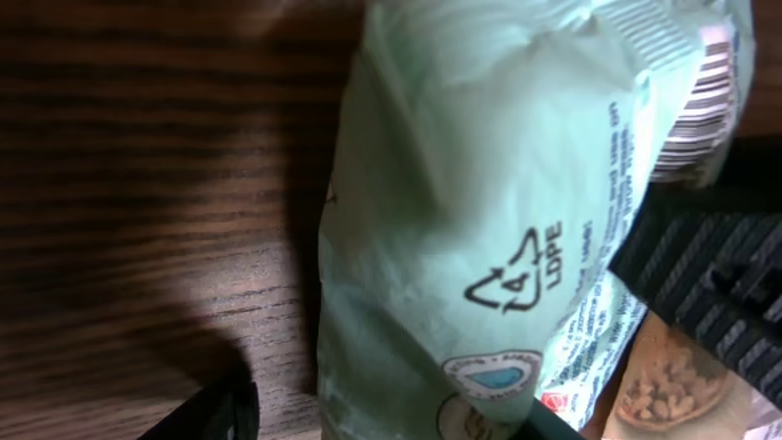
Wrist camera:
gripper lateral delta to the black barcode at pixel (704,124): 2.5 in to the right
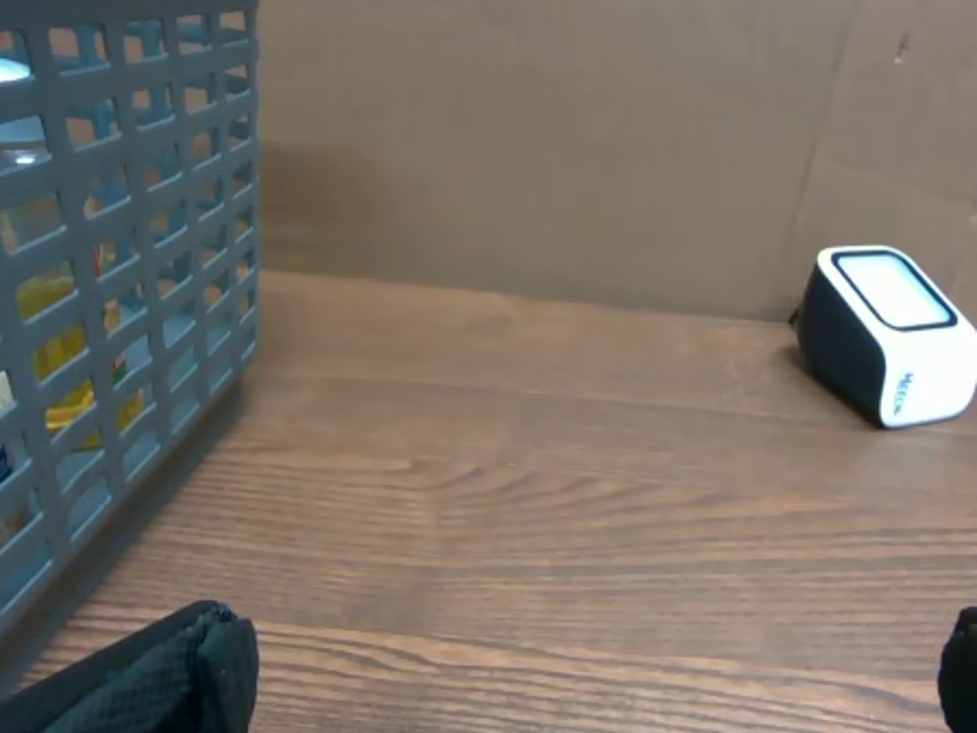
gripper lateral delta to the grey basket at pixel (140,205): 6.6 in to the left
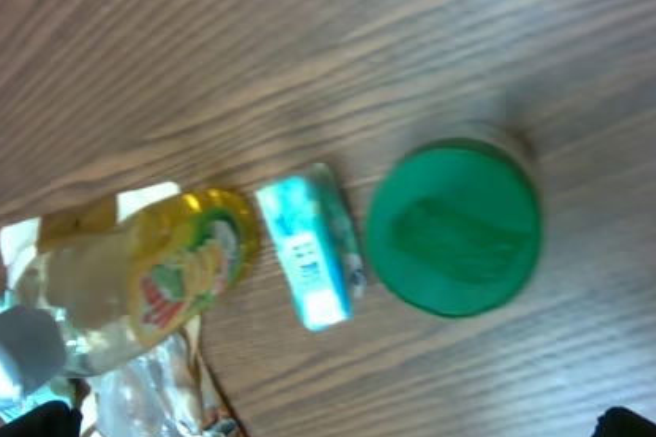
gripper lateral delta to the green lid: 1.5 in to the right
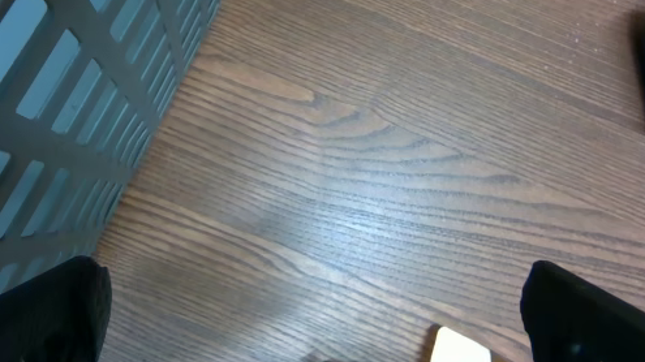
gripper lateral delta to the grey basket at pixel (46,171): 3.6 in to the left
